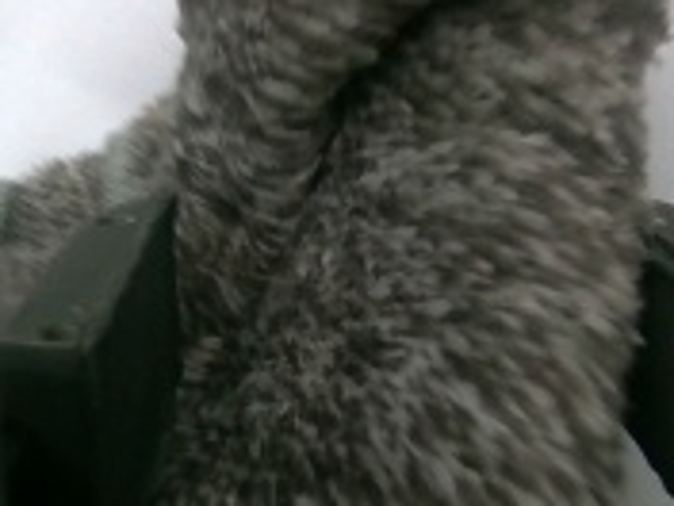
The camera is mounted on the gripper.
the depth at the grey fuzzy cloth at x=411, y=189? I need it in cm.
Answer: 7.9
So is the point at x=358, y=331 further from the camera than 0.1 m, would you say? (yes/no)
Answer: no
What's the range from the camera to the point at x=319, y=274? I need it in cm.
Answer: 8.3
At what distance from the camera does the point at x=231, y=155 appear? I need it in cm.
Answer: 8.9
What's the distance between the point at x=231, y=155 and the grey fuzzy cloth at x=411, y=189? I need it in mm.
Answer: 21
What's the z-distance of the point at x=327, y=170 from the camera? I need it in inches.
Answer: 3.4
